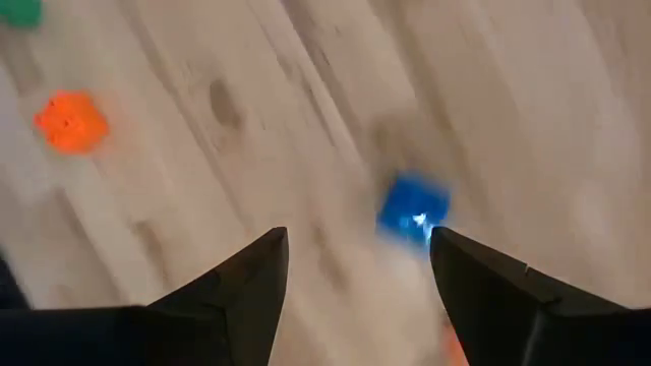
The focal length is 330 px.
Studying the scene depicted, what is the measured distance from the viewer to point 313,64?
0.654 feet

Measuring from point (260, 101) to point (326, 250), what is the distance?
0.105m

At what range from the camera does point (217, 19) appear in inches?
8.25

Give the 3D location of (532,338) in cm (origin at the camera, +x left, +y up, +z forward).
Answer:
(-3.7, -2.8, 6.0)

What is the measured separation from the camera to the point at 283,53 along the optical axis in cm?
20.3

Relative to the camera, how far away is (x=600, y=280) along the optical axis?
0.589ft

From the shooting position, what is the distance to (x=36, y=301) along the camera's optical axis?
0.289 m

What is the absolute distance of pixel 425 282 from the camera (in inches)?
8.00

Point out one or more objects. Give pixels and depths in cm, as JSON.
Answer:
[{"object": "blue block", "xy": [412, 207], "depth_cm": 17.8}]

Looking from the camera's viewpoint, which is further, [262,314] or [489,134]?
[489,134]

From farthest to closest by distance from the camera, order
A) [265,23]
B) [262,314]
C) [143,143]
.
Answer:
[143,143], [265,23], [262,314]

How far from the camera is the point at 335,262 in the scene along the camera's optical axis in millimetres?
215

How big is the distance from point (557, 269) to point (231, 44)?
0.237 metres

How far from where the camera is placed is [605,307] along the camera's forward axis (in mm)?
59

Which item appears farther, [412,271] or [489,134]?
[412,271]

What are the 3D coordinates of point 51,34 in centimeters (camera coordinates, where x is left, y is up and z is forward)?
(20.8, 11.2, 24.3)

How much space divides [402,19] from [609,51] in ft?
0.342

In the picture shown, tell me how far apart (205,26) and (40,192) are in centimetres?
20.0
